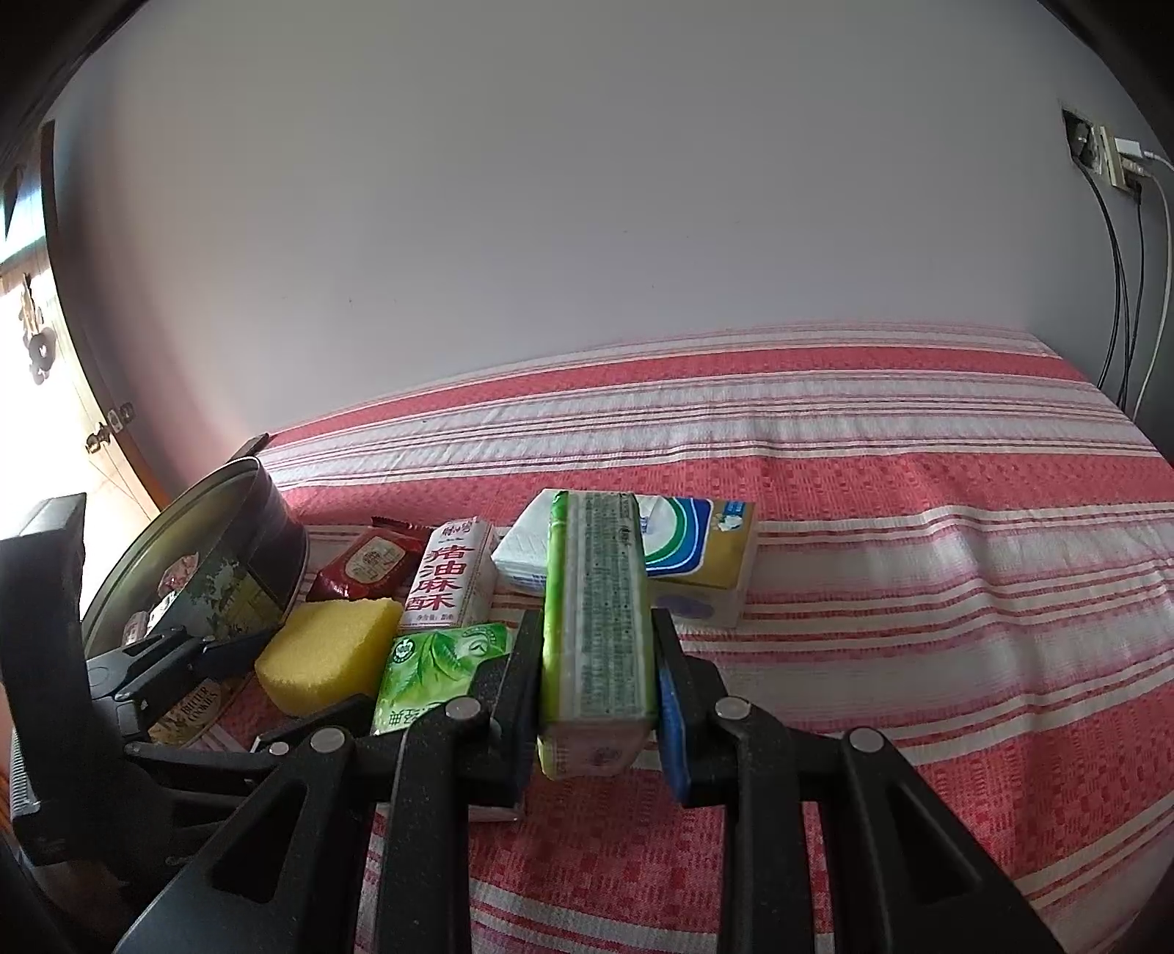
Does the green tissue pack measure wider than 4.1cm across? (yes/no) no
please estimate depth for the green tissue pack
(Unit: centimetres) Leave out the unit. 10.4
